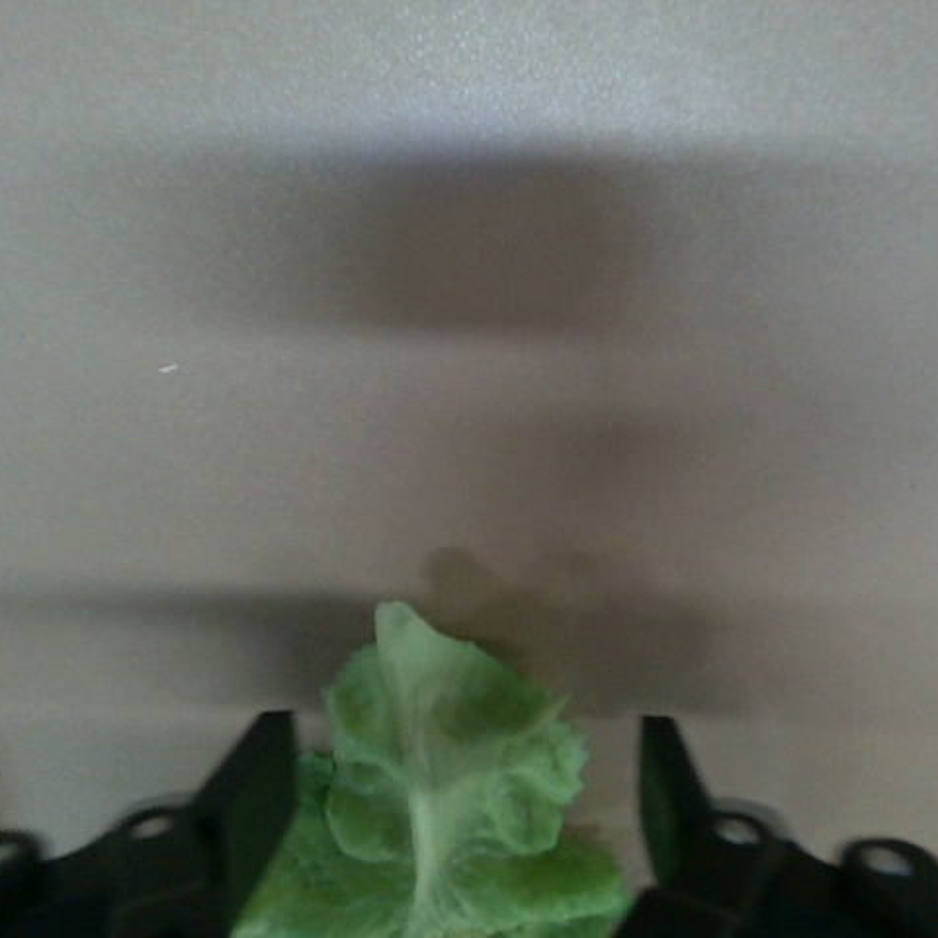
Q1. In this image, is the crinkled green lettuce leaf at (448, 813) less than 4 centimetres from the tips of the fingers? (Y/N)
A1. Y.

